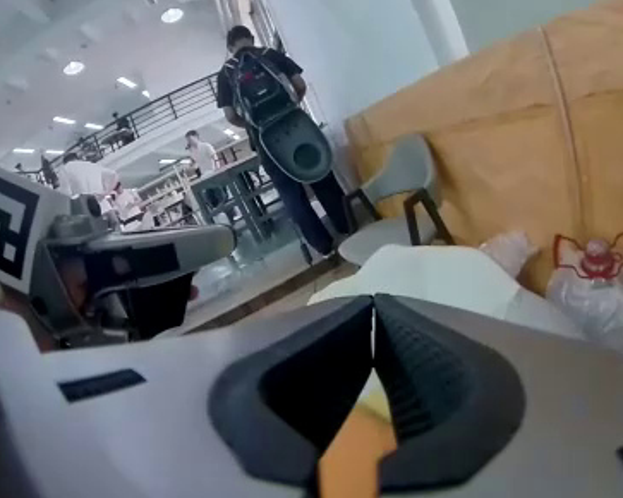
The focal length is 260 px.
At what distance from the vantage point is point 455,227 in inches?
46.17

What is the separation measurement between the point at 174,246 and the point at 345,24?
5.359 feet

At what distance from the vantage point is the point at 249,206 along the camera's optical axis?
266.9 centimetres

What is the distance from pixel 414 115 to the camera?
3.292ft

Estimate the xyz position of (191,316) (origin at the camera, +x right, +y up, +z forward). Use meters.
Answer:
(-0.923, -0.545, 2.064)

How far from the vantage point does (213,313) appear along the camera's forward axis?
6.455 feet

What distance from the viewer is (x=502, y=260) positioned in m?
0.756

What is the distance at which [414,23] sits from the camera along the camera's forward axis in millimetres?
691

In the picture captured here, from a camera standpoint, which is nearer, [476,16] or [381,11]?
[476,16]

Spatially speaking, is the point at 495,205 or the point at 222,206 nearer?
the point at 495,205

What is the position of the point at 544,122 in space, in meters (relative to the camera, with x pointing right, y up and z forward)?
(0.620, 0.301, 0.455)

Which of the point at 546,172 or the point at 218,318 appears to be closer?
the point at 546,172

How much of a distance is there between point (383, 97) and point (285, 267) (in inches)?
54.59

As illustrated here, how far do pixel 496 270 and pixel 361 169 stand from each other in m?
1.654

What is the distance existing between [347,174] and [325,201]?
571 mm

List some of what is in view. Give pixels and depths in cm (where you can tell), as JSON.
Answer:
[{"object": "armchair", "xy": [409, 169], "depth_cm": 110.3}, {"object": "orange cushion", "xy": [352, 474]}]

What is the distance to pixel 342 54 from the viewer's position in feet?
4.520

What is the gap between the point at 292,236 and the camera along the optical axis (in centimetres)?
244.2
